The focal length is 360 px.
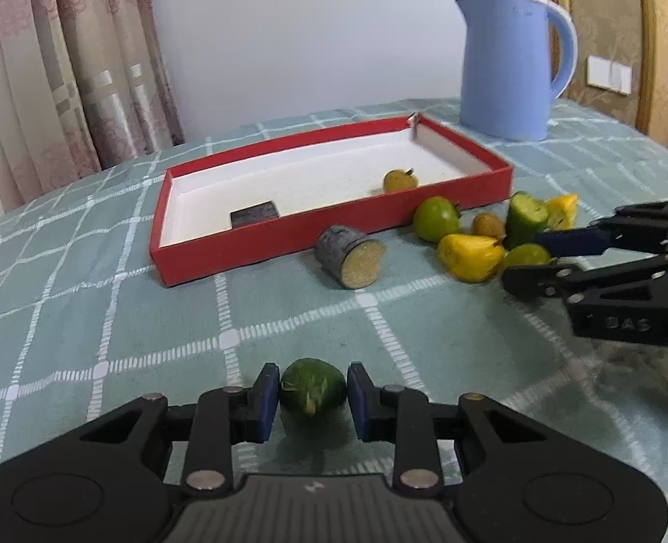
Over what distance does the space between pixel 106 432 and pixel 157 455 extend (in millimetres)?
15

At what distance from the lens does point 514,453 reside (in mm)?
64

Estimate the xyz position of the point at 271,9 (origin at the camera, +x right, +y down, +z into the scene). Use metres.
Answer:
(-0.194, -0.880, 0.975)

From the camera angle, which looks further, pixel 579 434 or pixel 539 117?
pixel 539 117

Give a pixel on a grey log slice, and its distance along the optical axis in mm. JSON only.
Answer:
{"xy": [254, 215], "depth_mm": 255}

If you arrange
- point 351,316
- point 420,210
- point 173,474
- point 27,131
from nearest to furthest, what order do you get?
1. point 173,474
2. point 351,316
3. point 420,210
4. point 27,131

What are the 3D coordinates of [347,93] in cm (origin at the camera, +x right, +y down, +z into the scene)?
(5.5, -63.0, 118.3)

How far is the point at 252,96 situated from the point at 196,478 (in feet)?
4.288

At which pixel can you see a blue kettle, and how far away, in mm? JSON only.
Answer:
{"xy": [506, 63], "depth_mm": 414}

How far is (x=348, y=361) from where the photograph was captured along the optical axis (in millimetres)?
194

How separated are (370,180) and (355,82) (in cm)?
98.1

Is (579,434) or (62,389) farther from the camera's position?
(62,389)

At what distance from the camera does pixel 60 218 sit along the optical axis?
398 millimetres

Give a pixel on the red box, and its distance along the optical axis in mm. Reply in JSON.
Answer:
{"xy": [284, 238], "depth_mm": 261}

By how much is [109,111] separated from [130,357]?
79.8cm

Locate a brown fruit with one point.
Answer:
(398, 180)

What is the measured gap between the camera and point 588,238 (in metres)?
0.187

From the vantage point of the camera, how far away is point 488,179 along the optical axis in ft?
0.952

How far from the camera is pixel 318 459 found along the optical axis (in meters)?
0.148

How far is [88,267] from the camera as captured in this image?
0.948ft

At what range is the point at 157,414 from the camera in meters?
0.080
